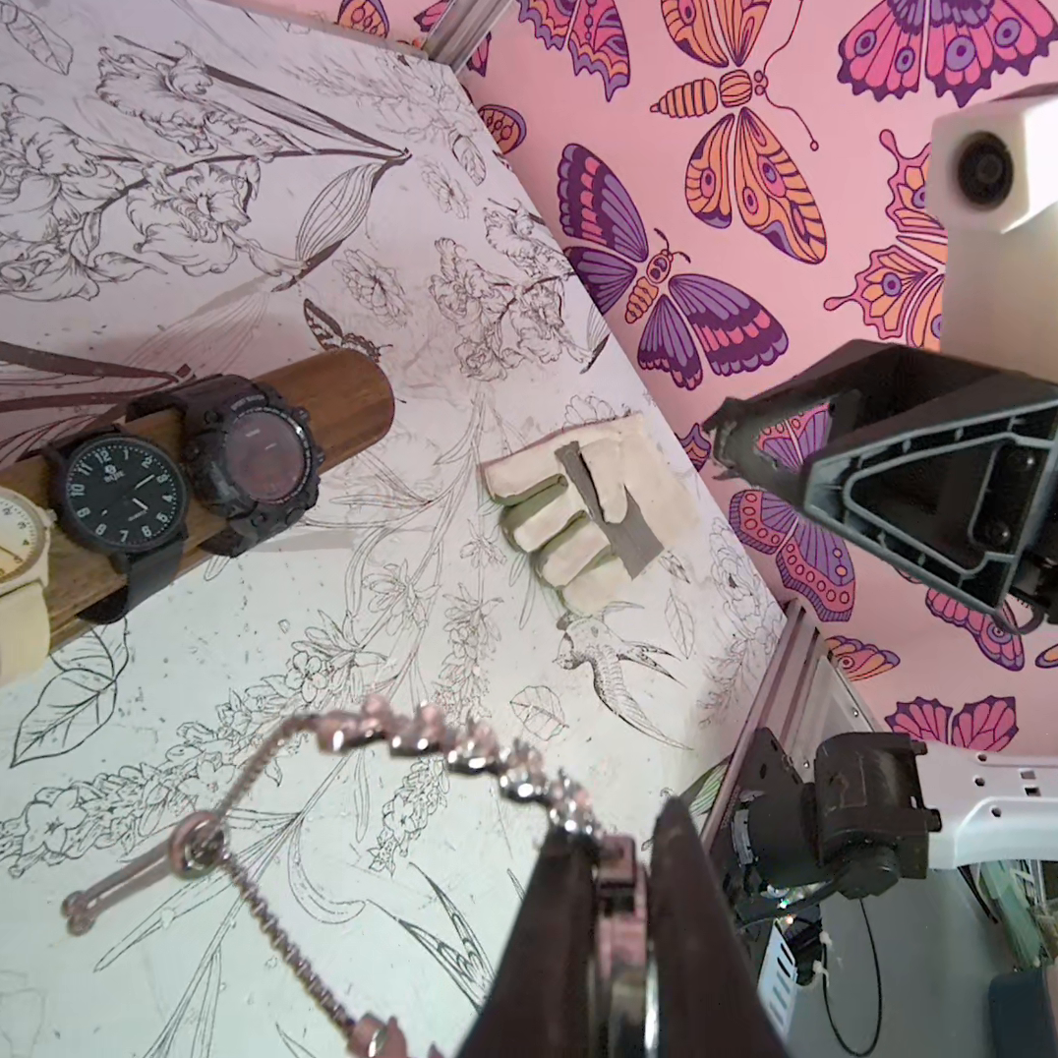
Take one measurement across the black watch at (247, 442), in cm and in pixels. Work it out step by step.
Real span ≈ 5.1 cm
Opposite edges: (189, 476), (305, 411)
Span in pixels = √((305 - 189)² + (476 - 411)²) = 133 px
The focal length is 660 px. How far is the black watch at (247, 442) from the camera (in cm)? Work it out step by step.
Distance from the camera = focal length × real span / span in pixels = 660 × 5.1 / 133 = 25.3 cm
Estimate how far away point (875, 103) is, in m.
0.607
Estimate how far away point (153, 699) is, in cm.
28.9
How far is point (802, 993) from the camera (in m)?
0.505
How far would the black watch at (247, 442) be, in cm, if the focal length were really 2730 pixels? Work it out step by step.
Distance from the camera = focal length × real span / span in pixels = 2730 × 5.1 / 133 = 104.7 cm
